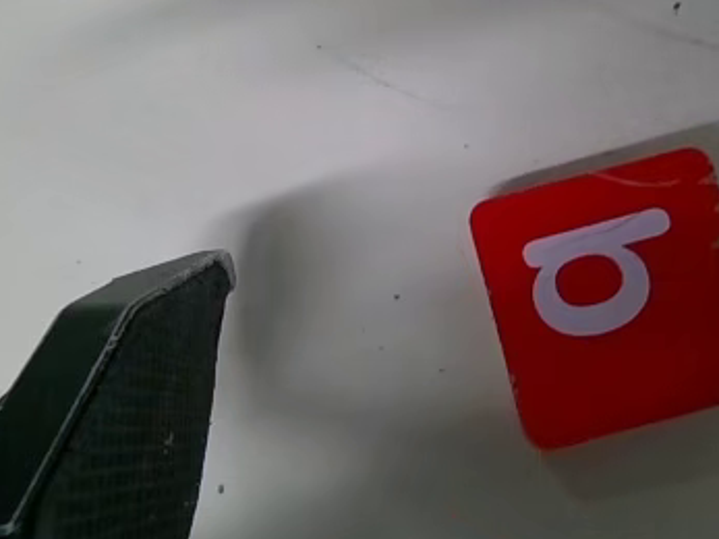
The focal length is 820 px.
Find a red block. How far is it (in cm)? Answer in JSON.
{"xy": [614, 270], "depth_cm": 10.3}
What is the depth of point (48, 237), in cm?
11.9
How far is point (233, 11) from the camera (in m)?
0.121
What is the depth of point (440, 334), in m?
0.112
